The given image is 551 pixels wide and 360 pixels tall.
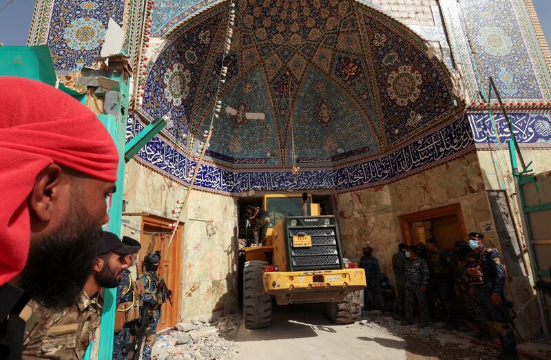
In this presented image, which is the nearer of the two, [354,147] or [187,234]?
[187,234]

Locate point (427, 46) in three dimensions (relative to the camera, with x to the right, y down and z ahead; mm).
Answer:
(3500, -3072, 6324)

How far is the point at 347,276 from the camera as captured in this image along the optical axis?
166 inches

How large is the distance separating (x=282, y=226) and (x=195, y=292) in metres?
2.81

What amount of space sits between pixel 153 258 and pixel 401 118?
257 inches

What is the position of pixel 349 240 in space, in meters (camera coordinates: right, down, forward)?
(2.04, 1.66, 7.58)

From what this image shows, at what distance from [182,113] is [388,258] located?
6293 mm

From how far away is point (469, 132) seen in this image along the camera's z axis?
18.0 feet

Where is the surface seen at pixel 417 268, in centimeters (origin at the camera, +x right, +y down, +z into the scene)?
(287, 179, 554)

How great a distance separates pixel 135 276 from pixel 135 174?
5.65 feet

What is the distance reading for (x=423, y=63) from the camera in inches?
257

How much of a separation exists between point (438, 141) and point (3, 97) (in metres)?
7.00

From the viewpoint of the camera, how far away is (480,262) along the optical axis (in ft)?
13.3

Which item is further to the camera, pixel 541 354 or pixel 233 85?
pixel 233 85

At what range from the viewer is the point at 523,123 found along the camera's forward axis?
18.5 ft

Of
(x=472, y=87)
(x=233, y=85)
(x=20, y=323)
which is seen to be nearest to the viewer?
(x=20, y=323)

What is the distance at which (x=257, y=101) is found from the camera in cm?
853

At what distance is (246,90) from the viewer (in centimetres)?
834

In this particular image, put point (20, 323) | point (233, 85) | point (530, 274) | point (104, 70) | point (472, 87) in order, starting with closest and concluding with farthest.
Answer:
point (20, 323) → point (104, 70) → point (530, 274) → point (472, 87) → point (233, 85)

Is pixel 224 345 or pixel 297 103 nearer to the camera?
pixel 224 345

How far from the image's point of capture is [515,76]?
6.09m

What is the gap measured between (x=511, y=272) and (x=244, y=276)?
4626 mm

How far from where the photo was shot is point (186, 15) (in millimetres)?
6180
